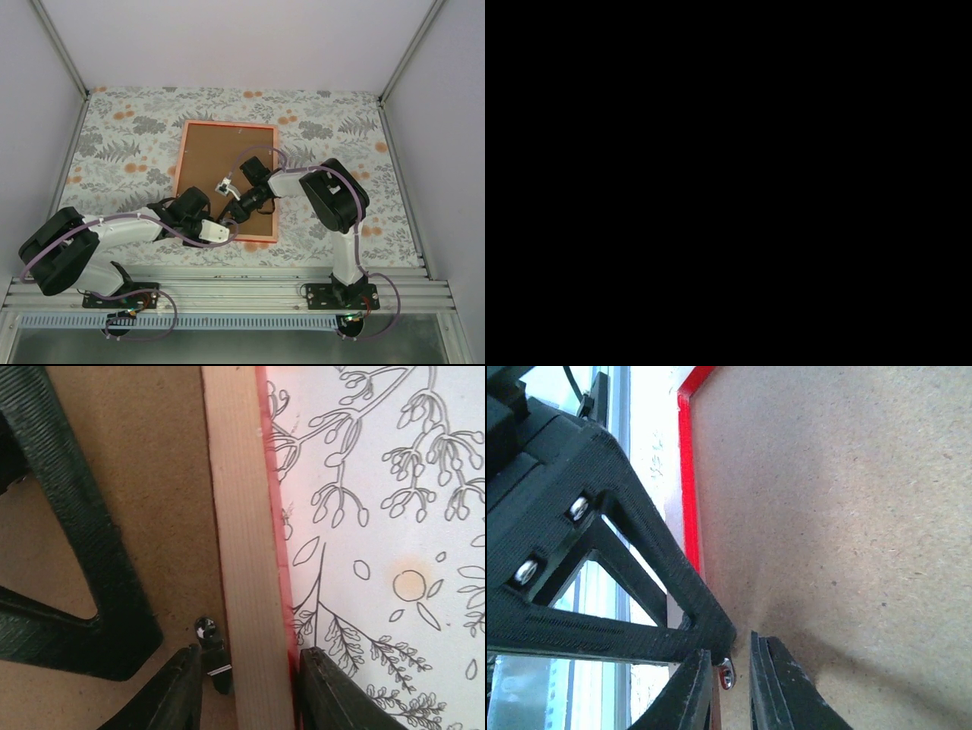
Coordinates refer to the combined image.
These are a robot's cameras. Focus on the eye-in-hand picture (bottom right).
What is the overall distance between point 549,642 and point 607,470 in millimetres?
48

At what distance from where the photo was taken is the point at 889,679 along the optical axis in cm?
8.4

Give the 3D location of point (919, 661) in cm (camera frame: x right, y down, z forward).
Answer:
(4.7, 2.8, 8.0)

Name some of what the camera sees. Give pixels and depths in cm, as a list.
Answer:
- backing [896,519]: 9.1 cm
- clip [726,675]: 13.3 cm

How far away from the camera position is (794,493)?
0.398 ft

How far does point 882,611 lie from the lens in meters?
0.089

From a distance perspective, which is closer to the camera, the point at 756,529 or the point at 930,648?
the point at 930,648

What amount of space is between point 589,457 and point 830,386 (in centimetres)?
8.7

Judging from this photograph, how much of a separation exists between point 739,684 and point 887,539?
80mm

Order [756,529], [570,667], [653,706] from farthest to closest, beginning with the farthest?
[570,667], [756,529], [653,706]

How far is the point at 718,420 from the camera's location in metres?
0.172

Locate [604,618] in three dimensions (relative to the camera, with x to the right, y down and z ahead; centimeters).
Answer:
(-3.4, 1.9, 8.8)

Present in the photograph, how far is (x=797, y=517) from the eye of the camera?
11.9 centimetres

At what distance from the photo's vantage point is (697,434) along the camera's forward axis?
0.613 ft

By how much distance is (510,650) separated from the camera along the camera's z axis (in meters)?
0.074

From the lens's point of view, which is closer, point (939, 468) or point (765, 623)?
point (939, 468)

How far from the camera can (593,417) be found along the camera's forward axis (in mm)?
347

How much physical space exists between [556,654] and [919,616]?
0.092 meters
